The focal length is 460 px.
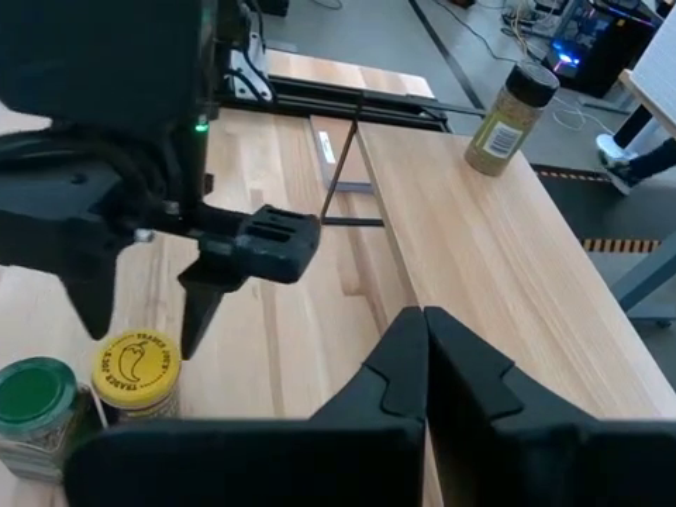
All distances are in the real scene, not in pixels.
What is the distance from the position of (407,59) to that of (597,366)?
9.077 ft

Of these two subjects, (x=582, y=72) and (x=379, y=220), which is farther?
(x=582, y=72)

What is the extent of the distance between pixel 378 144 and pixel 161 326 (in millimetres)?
265

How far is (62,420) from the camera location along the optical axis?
27.4cm

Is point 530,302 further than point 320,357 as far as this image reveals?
No

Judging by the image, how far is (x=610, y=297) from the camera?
0.38m

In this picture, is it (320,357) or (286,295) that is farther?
(286,295)

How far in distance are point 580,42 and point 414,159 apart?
11.293ft

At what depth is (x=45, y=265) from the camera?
189 mm

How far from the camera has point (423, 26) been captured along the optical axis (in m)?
3.17

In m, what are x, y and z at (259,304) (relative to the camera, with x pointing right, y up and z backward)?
(-0.078, -0.052, -0.473)

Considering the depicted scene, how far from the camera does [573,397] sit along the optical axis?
12.06 inches

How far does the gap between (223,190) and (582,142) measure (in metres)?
2.80

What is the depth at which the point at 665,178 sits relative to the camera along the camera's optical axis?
2718mm

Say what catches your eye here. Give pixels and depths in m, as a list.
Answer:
- amber jar (135, 369): 0.296 m

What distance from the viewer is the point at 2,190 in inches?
7.00

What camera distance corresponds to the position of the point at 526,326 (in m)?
0.34

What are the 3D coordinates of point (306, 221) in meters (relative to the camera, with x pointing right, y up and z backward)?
(-0.016, 0.016, -0.240)
